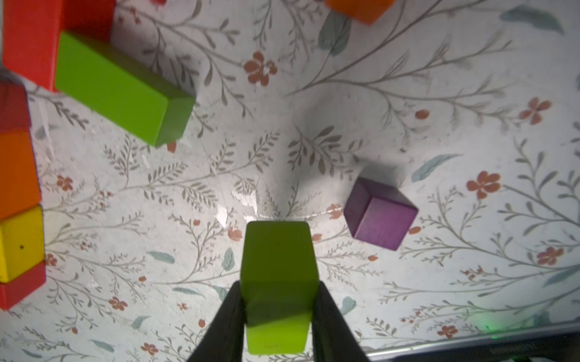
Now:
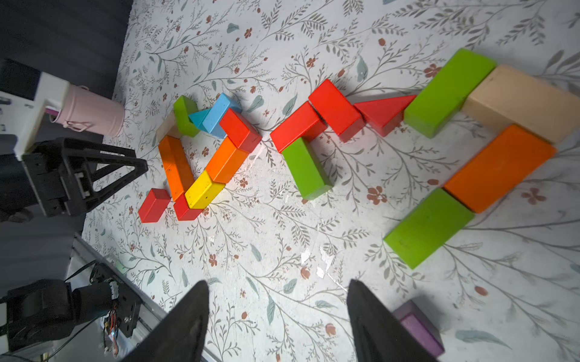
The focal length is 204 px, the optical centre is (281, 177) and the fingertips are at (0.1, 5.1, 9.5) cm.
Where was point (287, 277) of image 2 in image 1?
[219, 253]
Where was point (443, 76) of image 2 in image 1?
out of view
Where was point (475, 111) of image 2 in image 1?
out of view
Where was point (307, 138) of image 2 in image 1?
[86, 31]
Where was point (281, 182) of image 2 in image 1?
[119, 144]
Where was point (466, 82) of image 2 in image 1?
out of view
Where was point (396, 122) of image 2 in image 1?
out of view
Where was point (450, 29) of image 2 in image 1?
out of view
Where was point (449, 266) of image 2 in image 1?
[382, 109]
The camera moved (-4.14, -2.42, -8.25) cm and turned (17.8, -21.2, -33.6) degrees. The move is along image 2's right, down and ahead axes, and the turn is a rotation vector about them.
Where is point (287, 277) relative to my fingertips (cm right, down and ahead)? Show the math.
Same point in image 1: (219, 253)
Lens distortion: small
Corrected for the turn = (219, 253) rotated by (-17.8, 21.2, 33.6) degrees = (237, 292)
Parallax in x = 237 - 287 = -50 px
Pixels from centre = 237 - 281 = -44 px
Depth = (focal length × move right - pixels from centre × move ahead) / parallax = (204 × (-4.14) - (-44) × (-8.25)) / (-50) = (-844.56 - 363) / (-50) = -1207.56 / (-50) = 24.2 cm
Right of the camera ≈ 0.8 cm
Down from the camera ≈ 11.1 cm
Offset = (right, down, depth) - fingertips = (0.8, 11.1, 24.2) - (0.1, 5.1, 9.5) = (0.7, 6.0, 14.7) cm
Would the fingertips close on that exact spot? no
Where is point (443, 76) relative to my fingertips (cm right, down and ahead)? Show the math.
Same point in image 1: out of view, so can't triangulate
Estimated depth ≈ 17.1 cm
Right of the camera ≈ 13.7 cm
Down from the camera ≈ -7.9 cm
Offset = (right, down, depth) - fingertips = (13.7, -7.9, 17.1) - (0.1, 5.1, 9.5) = (13.6, -13.0, 7.6) cm
Would the fingertips close on that exact spot? no
